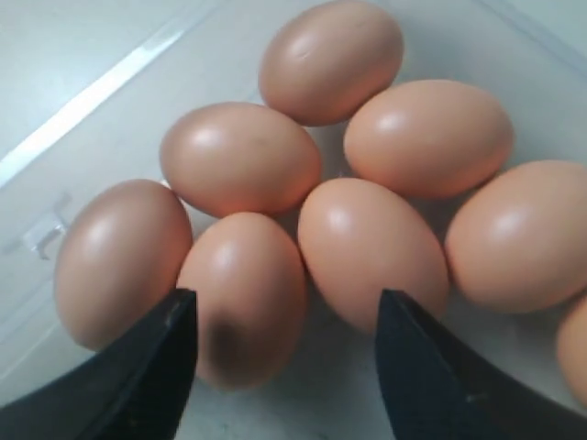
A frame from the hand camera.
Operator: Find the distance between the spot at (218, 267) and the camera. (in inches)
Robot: Somewhere near 5 in.
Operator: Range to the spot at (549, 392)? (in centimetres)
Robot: The camera is 17 cm from the spot at (549, 392).
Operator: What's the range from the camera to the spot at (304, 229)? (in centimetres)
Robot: Approximately 15 cm.
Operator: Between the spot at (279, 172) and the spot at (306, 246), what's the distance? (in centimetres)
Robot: It's about 3 cm.
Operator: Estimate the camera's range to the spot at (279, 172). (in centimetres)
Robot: The camera is 15 cm from the spot at (279, 172).
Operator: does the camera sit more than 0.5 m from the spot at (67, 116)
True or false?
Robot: false
